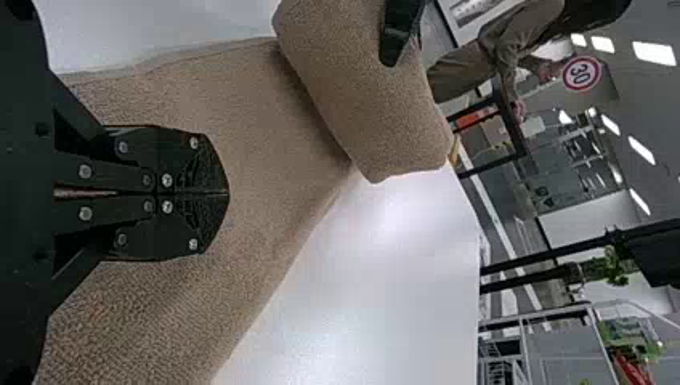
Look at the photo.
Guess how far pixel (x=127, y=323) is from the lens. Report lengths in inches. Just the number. 6.1
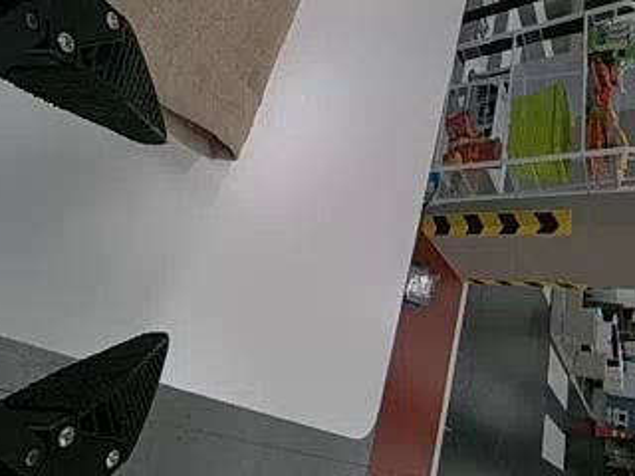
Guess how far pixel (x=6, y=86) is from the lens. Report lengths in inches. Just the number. 9.6
